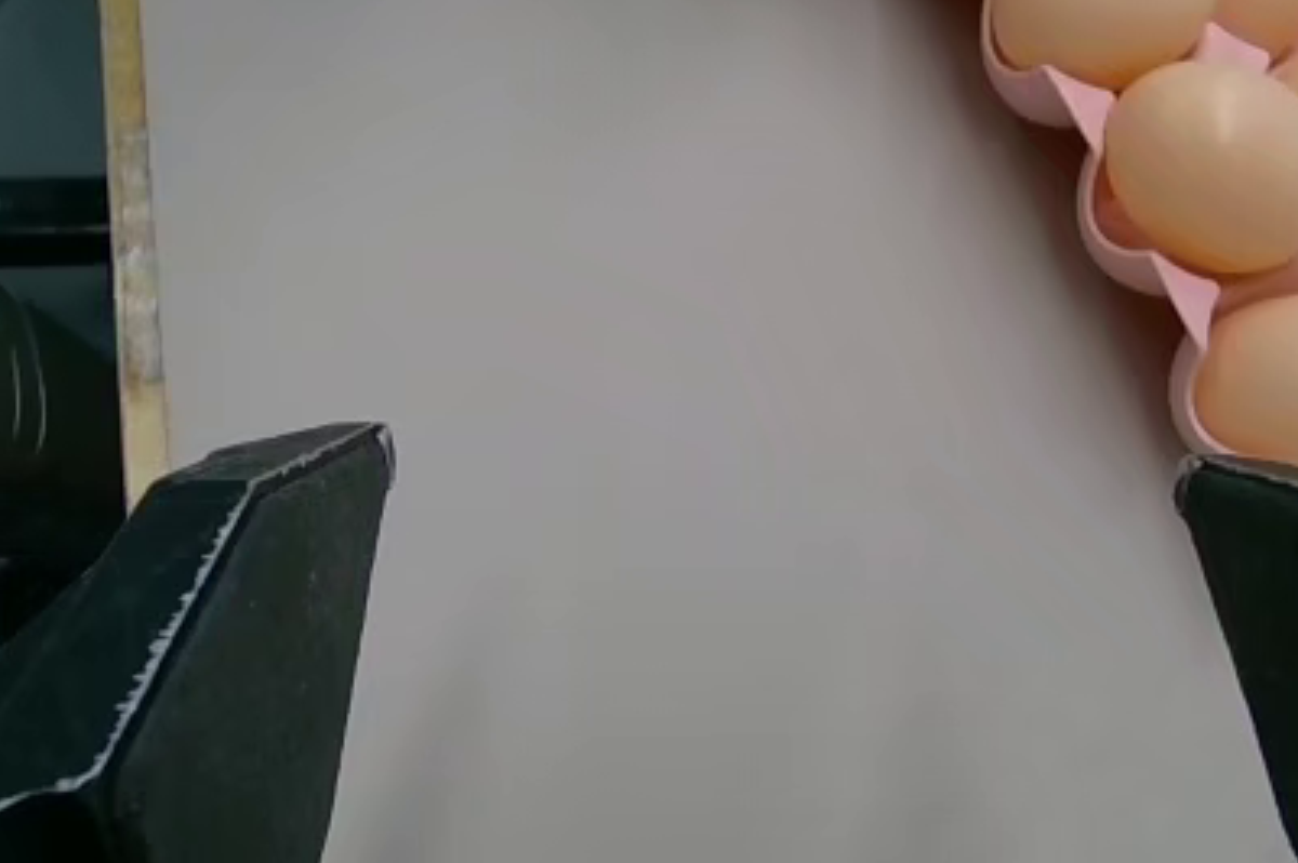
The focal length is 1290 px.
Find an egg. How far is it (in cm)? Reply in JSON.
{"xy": [1218, 157], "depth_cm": 24.6}
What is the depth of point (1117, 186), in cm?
25.8
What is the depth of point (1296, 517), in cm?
8.7
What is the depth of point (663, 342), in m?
0.247
